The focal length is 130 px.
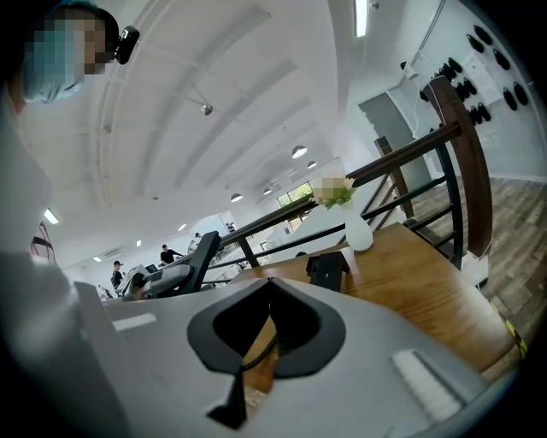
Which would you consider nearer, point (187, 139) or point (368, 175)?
point (368, 175)

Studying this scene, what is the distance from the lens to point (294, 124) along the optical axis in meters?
3.913

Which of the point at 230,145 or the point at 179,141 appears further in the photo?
the point at 230,145

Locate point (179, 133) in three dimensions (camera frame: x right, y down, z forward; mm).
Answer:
(-2329, -2119, 2567)

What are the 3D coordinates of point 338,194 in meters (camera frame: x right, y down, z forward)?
(0.242, -0.076, 0.428)

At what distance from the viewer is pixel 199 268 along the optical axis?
18.0cm

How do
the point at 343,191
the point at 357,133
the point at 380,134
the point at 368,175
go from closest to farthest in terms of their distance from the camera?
the point at 343,191
the point at 368,175
the point at 380,134
the point at 357,133

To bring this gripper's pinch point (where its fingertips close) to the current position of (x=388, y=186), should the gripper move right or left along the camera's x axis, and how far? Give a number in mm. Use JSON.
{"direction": "right", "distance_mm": 1832}

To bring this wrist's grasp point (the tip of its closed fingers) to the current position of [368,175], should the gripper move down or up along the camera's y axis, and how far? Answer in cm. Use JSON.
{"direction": "up", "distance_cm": 25.8}

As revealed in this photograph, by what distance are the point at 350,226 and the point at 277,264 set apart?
50.9 centimetres

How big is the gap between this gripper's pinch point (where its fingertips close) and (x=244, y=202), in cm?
650.9

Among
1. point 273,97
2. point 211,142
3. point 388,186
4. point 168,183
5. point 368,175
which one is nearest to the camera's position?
point 368,175

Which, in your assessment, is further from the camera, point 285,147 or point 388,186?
point 285,147

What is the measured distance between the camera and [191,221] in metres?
5.026

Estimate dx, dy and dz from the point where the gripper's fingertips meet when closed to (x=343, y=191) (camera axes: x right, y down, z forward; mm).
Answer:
(268, -141, 316)

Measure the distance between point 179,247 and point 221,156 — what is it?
4.057m

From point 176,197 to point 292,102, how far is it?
216.74 inches

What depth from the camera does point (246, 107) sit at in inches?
109.76

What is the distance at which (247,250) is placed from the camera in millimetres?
1043

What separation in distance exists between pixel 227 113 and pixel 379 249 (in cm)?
394.9

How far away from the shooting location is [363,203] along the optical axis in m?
1.773

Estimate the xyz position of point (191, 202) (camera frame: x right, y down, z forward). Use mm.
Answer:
(-3416, -586, 5068)

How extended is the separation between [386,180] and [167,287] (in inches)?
98.55

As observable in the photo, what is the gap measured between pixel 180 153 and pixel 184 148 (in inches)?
8.86

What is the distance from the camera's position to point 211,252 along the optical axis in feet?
0.649

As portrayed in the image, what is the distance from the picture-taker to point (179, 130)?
2.496 meters

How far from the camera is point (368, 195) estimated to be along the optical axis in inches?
68.35
